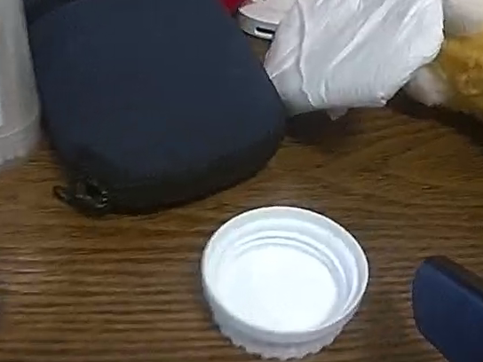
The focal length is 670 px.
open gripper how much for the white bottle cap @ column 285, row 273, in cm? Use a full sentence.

The span of the white bottle cap @ column 285, row 273 from edge to edge is 4.0 centimeters.

